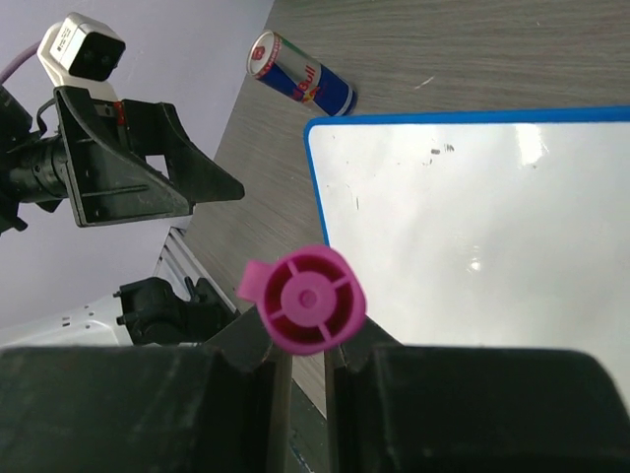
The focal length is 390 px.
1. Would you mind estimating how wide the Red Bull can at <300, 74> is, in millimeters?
50 mm
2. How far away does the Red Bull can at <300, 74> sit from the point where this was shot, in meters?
0.424 m
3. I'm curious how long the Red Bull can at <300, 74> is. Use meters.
0.138 m
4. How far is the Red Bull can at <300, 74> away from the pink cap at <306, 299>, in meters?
0.404 m
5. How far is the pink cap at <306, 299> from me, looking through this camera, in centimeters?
6.7 cm
